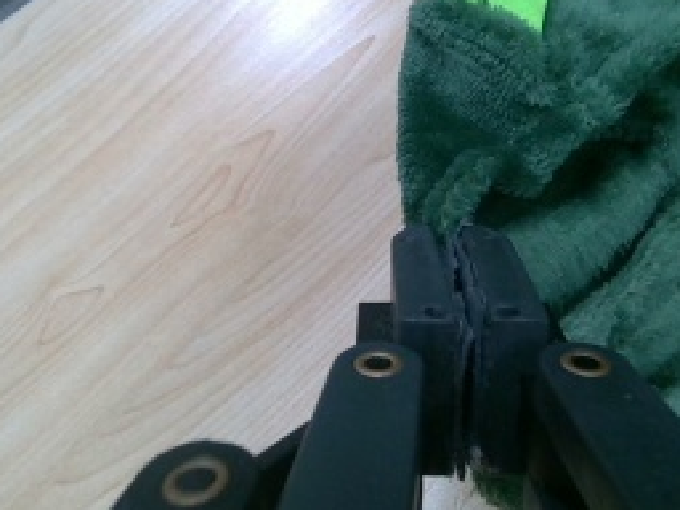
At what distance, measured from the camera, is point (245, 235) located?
0.804 feet

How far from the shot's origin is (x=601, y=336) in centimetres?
11.1

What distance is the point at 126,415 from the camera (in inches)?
8.66

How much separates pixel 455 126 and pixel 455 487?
12.8 cm

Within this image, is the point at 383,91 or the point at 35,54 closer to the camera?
the point at 383,91

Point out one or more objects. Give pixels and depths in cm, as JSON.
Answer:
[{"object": "fleece", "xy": [673, 171], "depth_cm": 13.7}]

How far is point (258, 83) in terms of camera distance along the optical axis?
0.282m

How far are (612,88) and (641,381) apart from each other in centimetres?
5.5

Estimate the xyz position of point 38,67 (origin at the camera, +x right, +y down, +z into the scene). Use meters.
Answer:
(-0.159, -0.099, 0.315)

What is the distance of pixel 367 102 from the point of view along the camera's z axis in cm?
26.4

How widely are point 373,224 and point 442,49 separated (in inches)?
5.42

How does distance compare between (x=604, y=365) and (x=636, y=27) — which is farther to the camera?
(x=636, y=27)

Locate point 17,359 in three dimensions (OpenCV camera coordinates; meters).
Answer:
(-0.127, 0.041, 0.239)

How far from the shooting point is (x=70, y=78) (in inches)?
12.09

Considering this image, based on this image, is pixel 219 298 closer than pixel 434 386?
No

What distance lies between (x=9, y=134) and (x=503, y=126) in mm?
275

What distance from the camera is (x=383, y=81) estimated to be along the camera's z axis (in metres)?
0.268

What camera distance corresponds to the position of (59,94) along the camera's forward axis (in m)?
0.303
